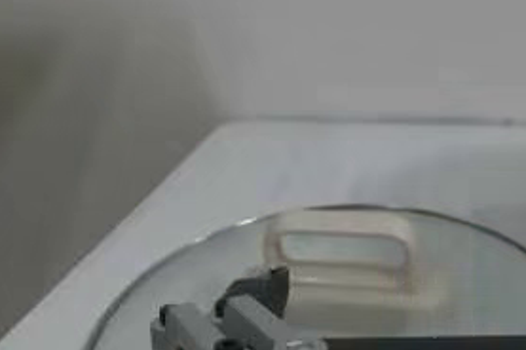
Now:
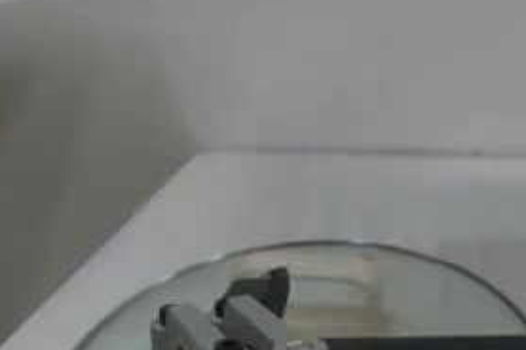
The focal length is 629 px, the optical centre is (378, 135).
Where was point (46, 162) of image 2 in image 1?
[75, 131]
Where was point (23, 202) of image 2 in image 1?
[54, 171]
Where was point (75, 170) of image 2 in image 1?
[103, 139]
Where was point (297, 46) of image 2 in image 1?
[324, 12]
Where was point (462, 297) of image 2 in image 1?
[496, 259]
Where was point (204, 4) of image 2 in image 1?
out of view
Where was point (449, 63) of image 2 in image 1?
[478, 28]
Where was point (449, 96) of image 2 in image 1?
[478, 61]
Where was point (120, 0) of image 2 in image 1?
out of view
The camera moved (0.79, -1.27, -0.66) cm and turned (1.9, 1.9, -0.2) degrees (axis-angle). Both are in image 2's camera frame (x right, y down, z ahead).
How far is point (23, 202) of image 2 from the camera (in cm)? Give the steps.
In image 1: (54, 171)
Lens distortion: small
With the camera's turn undone = (54, 171) rotated by (-1.9, -1.9, 0.2) degrees = (26, 192)
Shift in y = 192 - 202 = -10 px
Pixels from centre = 192 - 135 = 57 px
Depth = (focal length * move down - pixels from centre * move ahead) / shift = (629 * (-1.27) - 57 * (-0.66)) / (-10) = (-798.83 - (-37.62)) / (-10) = -761.21 / (-10) = 76.1 cm
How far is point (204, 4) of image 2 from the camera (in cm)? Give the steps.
In image 1: out of view, so can't triangulate
Estimated depth ~ 67.2 cm
